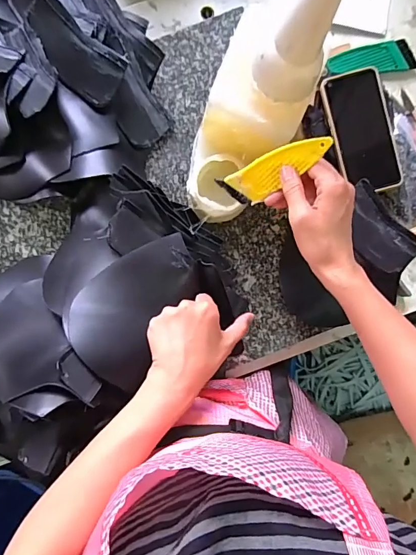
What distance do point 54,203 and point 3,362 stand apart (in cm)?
21.8

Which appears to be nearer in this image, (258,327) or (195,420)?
(195,420)

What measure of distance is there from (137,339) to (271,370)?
209 millimetres

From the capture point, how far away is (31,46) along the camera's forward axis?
50.8cm

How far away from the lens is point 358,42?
60.0 cm

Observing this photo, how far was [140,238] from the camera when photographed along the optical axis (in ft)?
1.600

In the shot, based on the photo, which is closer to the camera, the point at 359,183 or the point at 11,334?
the point at 11,334

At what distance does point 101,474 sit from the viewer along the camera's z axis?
343 millimetres

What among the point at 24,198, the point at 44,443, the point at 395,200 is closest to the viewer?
the point at 44,443

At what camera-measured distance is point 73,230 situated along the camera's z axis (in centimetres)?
53.4

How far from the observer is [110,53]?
1.646 ft

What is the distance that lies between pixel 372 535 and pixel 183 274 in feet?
1.066

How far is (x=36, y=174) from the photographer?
51.1 cm

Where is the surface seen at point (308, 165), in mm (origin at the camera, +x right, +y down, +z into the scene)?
(101, -111, 423)

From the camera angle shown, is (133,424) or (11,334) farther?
(11,334)

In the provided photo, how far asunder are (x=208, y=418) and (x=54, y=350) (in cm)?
19.9

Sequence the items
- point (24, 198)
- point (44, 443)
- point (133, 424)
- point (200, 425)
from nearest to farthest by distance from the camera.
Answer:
point (133, 424)
point (200, 425)
point (44, 443)
point (24, 198)

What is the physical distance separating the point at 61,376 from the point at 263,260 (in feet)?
0.996

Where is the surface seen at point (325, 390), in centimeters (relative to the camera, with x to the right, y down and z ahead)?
(34.3, 33.2, 114.9)

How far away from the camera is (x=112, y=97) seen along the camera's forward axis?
1.696 feet

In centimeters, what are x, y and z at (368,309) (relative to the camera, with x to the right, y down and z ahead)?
(16.1, 3.4, 40.6)

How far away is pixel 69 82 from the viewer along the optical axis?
20.24 inches

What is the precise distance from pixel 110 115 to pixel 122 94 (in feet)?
0.094
